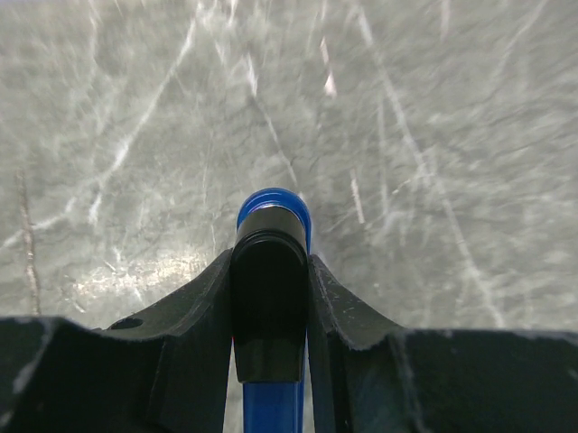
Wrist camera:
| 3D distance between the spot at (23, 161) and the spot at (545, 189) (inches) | 15 |
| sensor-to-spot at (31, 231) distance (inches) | 9 |
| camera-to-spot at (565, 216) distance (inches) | 11 |
